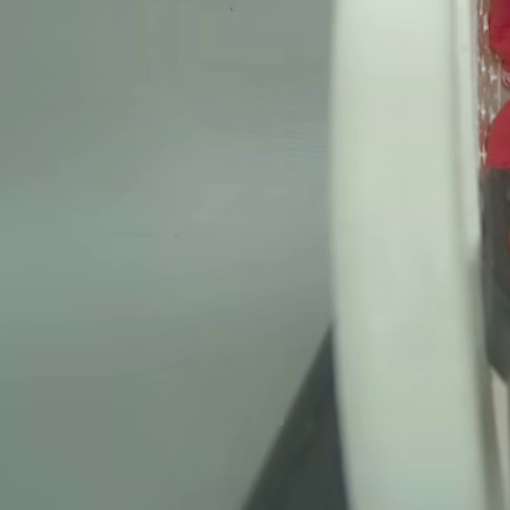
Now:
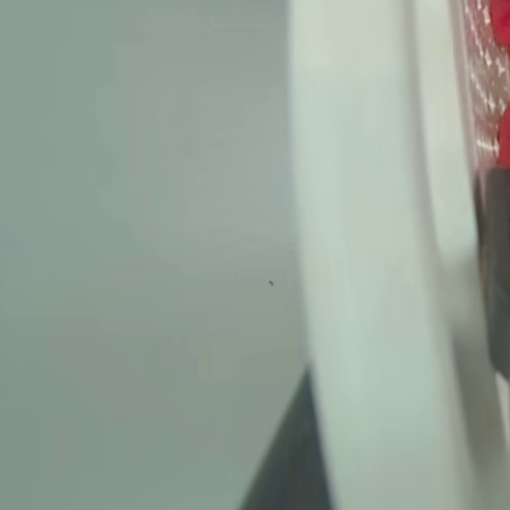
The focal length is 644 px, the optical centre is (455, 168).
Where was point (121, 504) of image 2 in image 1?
[170, 47]
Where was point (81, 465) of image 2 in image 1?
[148, 23]
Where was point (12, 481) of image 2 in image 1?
[103, 29]
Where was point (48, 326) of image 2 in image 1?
out of view
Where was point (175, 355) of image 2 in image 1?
out of view
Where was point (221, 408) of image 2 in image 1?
out of view
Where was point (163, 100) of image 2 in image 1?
out of view
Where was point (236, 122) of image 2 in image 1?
out of view
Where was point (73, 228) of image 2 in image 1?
out of view
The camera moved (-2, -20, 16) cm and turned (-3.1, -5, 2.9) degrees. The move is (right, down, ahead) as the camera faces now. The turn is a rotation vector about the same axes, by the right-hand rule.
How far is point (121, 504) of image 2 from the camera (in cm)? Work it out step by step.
Match in image 1: (170, 47)
Lens distortion: too large to triangulate
Depth ~ 21.9 cm
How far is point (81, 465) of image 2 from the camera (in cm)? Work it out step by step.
Match in image 1: (148, 23)
Lens distortion: too large to triangulate
Depth ~ 21.8 cm
